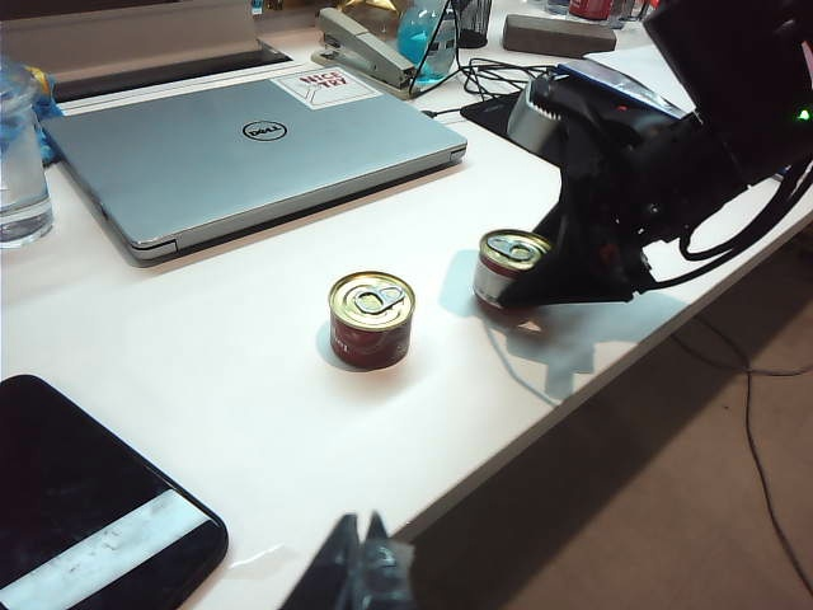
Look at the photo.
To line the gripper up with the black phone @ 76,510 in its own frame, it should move 15.0 cm left and 13.4 cm down.
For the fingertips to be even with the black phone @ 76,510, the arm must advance 12.4 cm.
